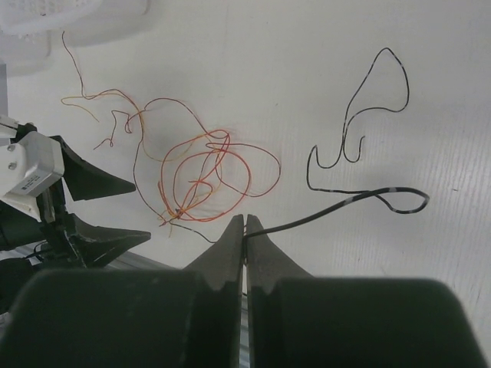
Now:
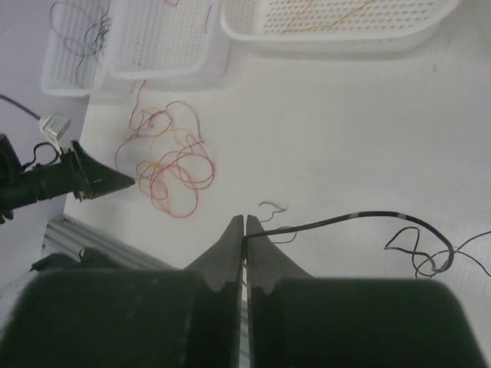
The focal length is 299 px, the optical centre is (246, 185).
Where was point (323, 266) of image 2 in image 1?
[299, 234]
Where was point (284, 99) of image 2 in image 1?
[225, 30]
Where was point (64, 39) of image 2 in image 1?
out of view
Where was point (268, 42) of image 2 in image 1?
out of view
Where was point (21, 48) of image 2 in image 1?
out of view
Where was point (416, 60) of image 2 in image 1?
out of view
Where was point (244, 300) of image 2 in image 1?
moved
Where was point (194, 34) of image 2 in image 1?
out of view
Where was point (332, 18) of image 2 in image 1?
out of view
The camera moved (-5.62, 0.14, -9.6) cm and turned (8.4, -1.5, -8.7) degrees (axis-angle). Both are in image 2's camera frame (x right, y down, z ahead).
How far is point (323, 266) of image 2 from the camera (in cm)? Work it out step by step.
Same point in image 1: (299, 234)
Lens distortion: small
Corrected for the turn = (299, 234) rotated by (-8.4, 1.5, 8.7) degrees = (297, 289)
Parallax in x = 297 − 323 = -26 px
Pixels from centre = 297 − 246 = 51 px
Depth = (focal length × move right − pixels from centre × move ahead) ÷ parallax = (299 × (-5.62) − 51 × (-9.6)) ÷ (-26) = (-1680.38 − (-489.6)) ÷ (-26) = -1190.78 ÷ (-26) = 45.8 cm
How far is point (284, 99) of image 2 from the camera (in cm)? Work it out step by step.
Same point in image 1: (225, 30)
Lens distortion: small
Corrected for the turn = (225, 30) rotated by (-8.4, 1.5, 8.7) degrees = (253, 81)
Parallax in x = 253 − 284 = -31 px
Pixels from centre = 253 − 246 = 7 px
Depth = (focal length × move right − pixels from centre × move ahead) ÷ parallax = (299 × (-5.62) − 7 × (-9.6)) ÷ (-31) = (-1680.38 − (-67.2)) ÷ (-31) = -1613.18 ÷ (-31) = 52.0 cm
